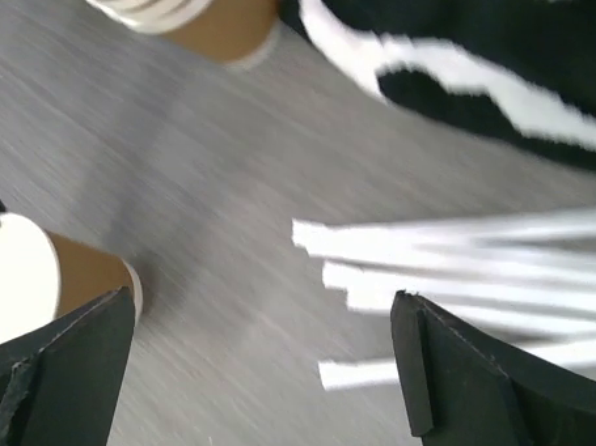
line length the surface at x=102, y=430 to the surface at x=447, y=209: 22.7 centimetres
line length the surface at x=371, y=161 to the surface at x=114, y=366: 22.1 centimetres
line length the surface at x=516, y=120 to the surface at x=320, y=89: 12.5 centimetres
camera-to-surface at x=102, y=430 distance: 12.3 centimetres
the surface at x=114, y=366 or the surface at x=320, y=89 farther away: the surface at x=320, y=89
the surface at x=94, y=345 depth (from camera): 11.7 centimetres
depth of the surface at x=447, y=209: 29.7 centimetres
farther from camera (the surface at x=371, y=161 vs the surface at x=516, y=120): the surface at x=371, y=161
